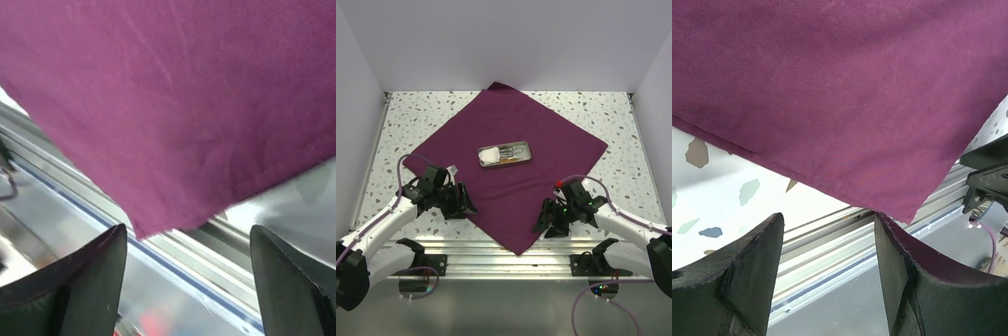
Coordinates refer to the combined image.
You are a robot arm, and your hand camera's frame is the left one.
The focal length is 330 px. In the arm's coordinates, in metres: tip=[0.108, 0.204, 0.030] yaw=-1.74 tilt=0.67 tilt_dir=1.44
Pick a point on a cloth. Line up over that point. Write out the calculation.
Cloth: pixel (193, 94)
Spot straight below the gripper: (207, 212)
Error right in the image: about -0.010 m
Error up in the image: about 0.060 m
Image right, in the arm's axes = (cos(yaw), sin(yaw)) = (cos(-1.74), sin(-1.74)) = (-0.168, -0.986)
Image up, in the arm's axes = (-sin(yaw), cos(yaw)) = (0.986, -0.168)
Move = error right * image right + error up * image up = -0.010 * (-0.168, -0.986) + 0.060 * (0.986, -0.168) = (0.061, 0.000) m
New position = tip + move = (0.108, 0.204) + (0.061, 0.000) = (0.169, 0.204) m
Distance to move = sqrt(0.061^2 + 0.000^2) = 0.061 m
Lined up to begin with (within 0.02 m)? 0.061 >= 0.02, so no
